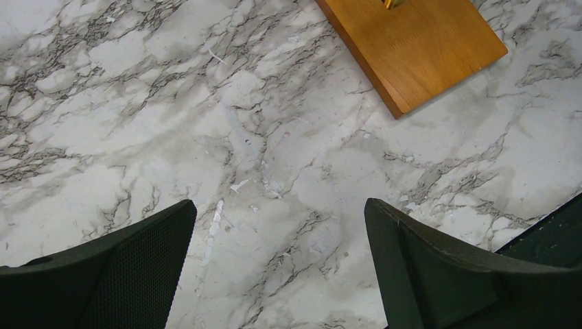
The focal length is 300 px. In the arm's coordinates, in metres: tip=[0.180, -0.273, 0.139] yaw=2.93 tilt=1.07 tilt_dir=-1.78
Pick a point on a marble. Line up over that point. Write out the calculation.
Marble: at (279, 205)
Where the gripper would land: (285, 215)
Gap right in the image ≈ -0.006 m
Gap up in the image ≈ 0.009 m
Image right, in the arm's axes = (cos(yaw), sin(yaw)) = (cos(2.93), sin(2.93)) = (-0.978, 0.210)
Image up, in the arm's axes = (-sin(yaw), cos(yaw)) = (-0.210, -0.978)
Move = gap right × image right + gap up × image up = -0.006 × (-0.978, 0.210) + 0.009 × (-0.210, -0.978) = (0.004, -0.010) m
Target = tip + move = (0.180, -0.273) + (0.004, -0.010) = (0.184, -0.283) m
Distance to move = √(0.004² + (-0.010)²) = 0.011 m
Lined up already (within 0.02 m)? 0.011 < 0.02, so yes
